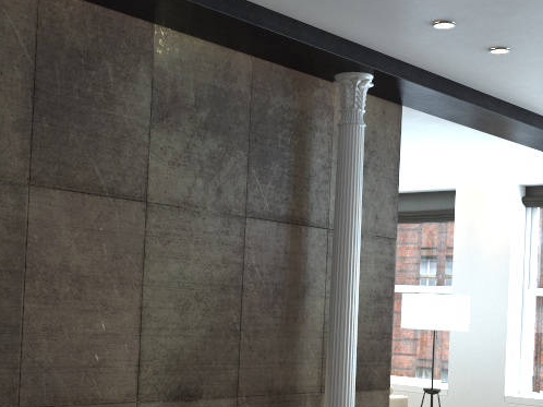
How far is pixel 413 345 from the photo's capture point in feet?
38.8

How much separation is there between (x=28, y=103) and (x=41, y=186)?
1.23 ft

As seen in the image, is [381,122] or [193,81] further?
[381,122]

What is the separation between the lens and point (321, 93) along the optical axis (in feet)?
19.7

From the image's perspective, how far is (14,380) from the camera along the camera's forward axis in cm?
418

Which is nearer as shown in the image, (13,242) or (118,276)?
(13,242)

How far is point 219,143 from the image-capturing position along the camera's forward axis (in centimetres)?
528

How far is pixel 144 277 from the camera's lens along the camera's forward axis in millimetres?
4815

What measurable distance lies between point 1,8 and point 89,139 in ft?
2.37

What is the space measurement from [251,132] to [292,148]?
374 millimetres

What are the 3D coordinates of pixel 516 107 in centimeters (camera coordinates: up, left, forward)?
(66, -170, 701)

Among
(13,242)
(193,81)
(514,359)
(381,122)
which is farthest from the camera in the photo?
(514,359)

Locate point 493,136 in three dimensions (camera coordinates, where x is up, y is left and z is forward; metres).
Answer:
(0.54, -1.82, 8.21)

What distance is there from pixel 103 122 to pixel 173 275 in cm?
88

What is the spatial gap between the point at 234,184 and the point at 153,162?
62cm

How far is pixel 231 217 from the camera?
533 centimetres

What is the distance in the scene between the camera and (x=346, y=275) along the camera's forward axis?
223 inches

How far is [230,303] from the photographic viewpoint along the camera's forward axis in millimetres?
5299

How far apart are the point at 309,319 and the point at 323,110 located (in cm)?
127

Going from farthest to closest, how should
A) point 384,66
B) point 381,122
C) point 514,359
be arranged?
point 514,359 → point 381,122 → point 384,66

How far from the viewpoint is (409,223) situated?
12.0 metres

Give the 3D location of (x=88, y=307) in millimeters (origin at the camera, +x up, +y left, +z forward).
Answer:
(-490, 868, 4529)

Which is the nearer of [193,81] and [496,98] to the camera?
[193,81]
